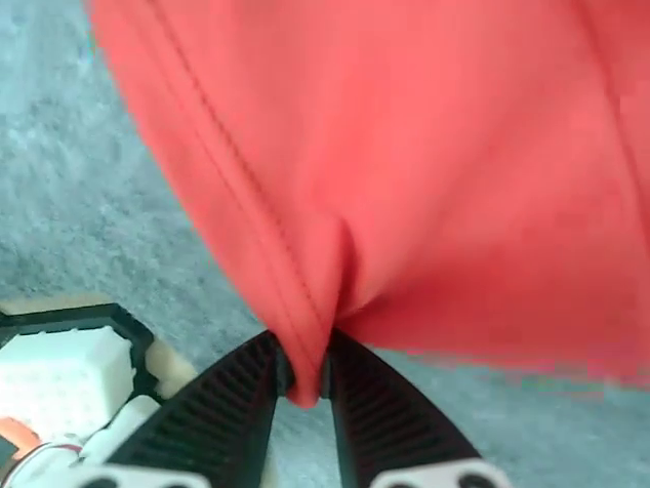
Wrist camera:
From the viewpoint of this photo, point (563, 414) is 13 cm away.
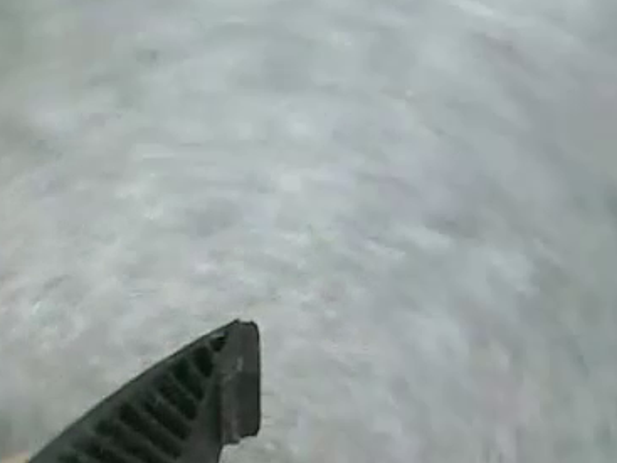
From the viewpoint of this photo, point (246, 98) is 23 cm away.
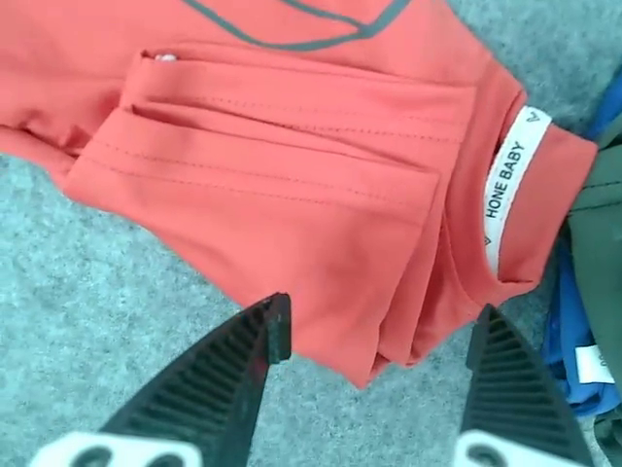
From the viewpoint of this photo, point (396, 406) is 20 cm away.
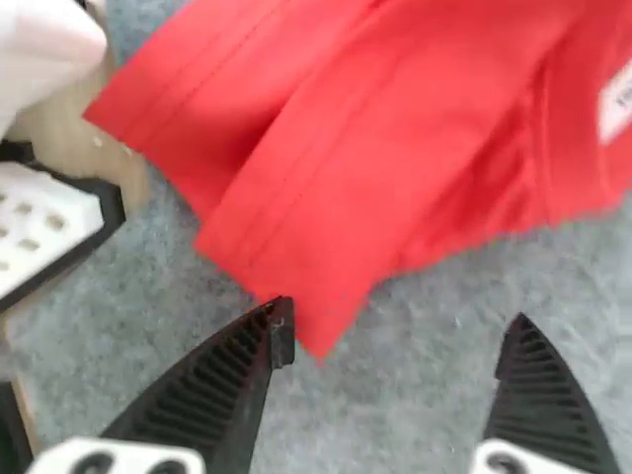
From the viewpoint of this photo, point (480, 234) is 15 cm away.
